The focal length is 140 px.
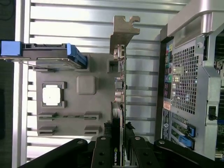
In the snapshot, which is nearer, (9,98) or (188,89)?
(188,89)

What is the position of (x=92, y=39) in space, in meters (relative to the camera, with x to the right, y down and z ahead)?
(-0.050, -0.116, 0.349)

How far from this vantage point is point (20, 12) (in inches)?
13.73

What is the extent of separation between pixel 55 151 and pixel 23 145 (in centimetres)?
35.4

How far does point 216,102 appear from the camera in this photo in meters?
0.19

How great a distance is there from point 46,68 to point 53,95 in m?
0.07

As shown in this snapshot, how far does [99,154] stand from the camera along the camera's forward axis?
84 mm

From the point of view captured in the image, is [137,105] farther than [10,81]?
No

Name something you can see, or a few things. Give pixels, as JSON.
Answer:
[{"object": "gpu", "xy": [120, 80]}]

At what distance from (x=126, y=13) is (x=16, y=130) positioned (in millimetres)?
415

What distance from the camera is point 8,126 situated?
123.0 cm

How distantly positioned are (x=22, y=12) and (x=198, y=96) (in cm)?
43.9

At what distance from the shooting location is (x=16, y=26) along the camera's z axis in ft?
1.14

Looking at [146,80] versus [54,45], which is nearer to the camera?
[54,45]

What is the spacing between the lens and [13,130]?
1.162ft

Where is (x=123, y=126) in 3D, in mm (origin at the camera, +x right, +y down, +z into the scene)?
(12, 40, 136)

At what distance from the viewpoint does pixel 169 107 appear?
302 millimetres

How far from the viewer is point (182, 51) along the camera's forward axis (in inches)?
10.36
